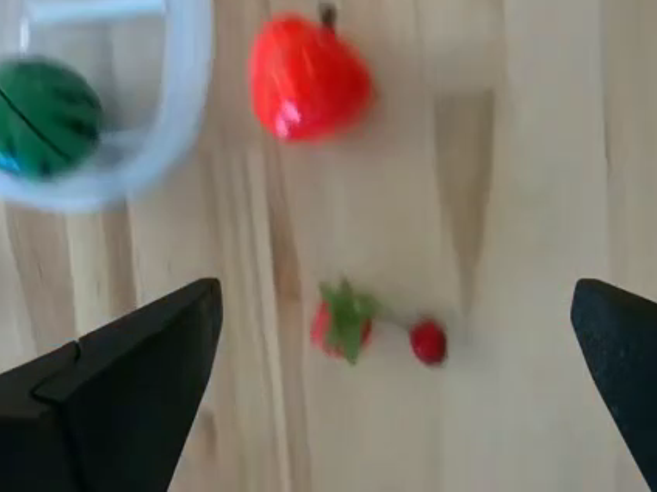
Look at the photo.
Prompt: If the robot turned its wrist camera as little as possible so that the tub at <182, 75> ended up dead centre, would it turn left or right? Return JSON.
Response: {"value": "left"}

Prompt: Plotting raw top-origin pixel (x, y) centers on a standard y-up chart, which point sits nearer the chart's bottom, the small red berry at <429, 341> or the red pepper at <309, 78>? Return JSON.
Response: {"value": "the red pepper"}

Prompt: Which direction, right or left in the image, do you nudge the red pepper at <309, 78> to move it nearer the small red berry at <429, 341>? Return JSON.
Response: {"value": "right"}

